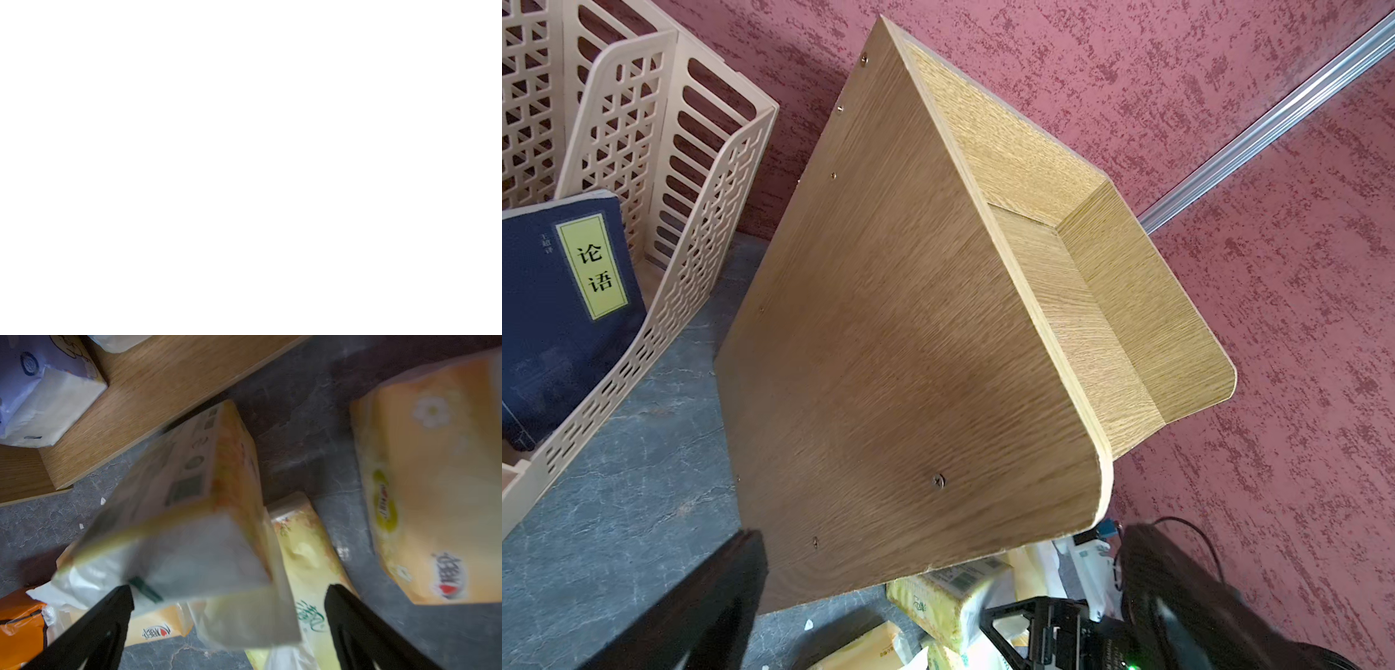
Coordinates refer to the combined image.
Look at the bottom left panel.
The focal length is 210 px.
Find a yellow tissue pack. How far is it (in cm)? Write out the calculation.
Position in the image: (441, 496)
Edges: (439, 363), (439, 605)
Size in pixels = 605 − 363 = 242 px
Actual size ≈ 12.4 cm
Depth = focal length × actual size / size in pixels = 210 × 12.4 / 242 = 10.8 cm
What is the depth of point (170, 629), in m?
0.173
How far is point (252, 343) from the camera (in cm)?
15.8
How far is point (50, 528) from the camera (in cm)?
27.3
